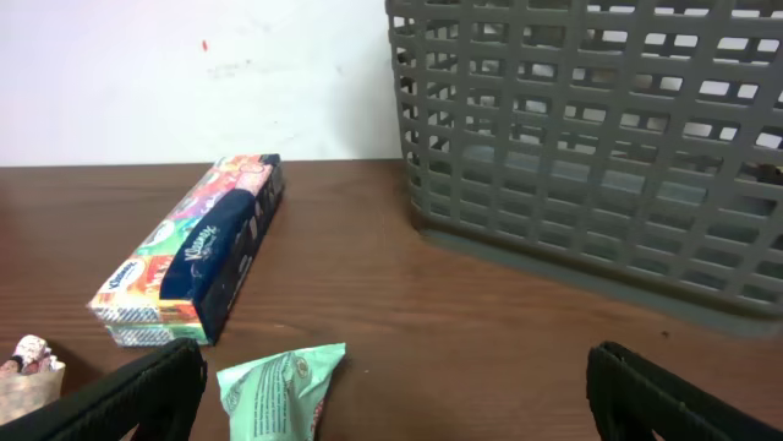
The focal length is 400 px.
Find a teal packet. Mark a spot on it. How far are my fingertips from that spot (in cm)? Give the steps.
Where the fingertips would meet: pixel (390, 361), depth ≈ 9.5 cm
Teal packet: pixel (273, 387), depth ≈ 21.8 cm
Forward = object depth - fingertip depth = 21.8 - 9.5 = 12.3 cm
Right of the fingertips ≈ -6.6 cm
Down from the fingertips ≈ 5.8 cm
Distance = √(forward² + right² + down²) = √(12.3² + (-6.6)² + 5.8²) = 15.1 cm
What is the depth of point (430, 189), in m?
0.385
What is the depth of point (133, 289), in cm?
28.4
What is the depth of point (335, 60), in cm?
55.2
